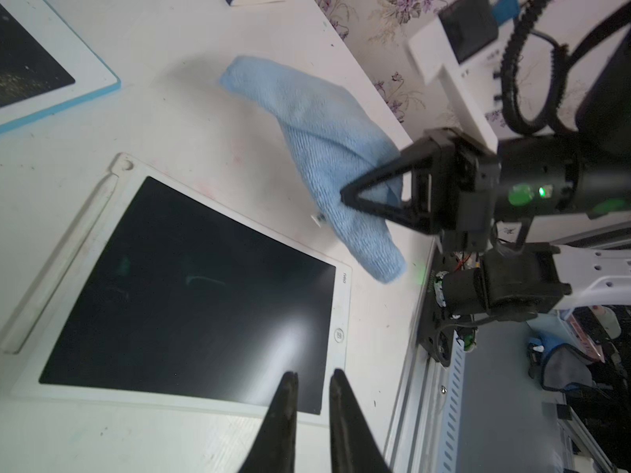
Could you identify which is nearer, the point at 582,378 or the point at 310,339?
the point at 310,339

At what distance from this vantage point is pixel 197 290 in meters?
0.215

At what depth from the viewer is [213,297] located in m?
0.221

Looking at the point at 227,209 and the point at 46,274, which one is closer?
the point at 46,274

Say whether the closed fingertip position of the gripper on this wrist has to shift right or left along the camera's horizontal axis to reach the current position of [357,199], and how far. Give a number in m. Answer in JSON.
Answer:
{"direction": "right", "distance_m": 0.034}

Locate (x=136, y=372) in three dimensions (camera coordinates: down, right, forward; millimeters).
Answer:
(85, -120, 178)

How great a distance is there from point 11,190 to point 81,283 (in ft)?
0.224

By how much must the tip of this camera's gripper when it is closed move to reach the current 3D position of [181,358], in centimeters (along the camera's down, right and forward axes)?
(3.5, -9.8, 10.0)

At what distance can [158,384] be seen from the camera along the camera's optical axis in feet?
0.601

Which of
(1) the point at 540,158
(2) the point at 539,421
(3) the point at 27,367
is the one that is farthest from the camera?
(2) the point at 539,421

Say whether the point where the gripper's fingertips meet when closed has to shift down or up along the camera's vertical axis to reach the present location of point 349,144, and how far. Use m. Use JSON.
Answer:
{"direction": "up", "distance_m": 0.116}

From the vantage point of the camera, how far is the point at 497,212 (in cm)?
18.8

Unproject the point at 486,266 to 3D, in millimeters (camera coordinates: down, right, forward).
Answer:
(40, 240, 373)

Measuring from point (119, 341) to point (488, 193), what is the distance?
25.3 centimetres

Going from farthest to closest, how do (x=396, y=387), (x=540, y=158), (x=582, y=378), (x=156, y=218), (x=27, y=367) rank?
(x=582, y=378)
(x=396, y=387)
(x=156, y=218)
(x=540, y=158)
(x=27, y=367)

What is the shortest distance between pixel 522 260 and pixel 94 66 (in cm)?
48.9

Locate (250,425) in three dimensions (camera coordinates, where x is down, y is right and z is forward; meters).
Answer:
(0.140, -0.052, 0.212)

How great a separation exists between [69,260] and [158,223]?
0.058 meters

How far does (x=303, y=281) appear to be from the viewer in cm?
28.1

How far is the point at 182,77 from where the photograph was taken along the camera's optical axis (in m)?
0.263

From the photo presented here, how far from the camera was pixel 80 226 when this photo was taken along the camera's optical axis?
0.182 metres

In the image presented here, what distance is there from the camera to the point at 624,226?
0.545 meters

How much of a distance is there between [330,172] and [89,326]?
19.2 centimetres

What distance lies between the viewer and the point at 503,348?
1.723 feet

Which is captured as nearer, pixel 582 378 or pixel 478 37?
pixel 478 37

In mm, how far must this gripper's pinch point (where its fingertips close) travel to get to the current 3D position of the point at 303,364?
172

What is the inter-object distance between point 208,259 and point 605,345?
0.880m
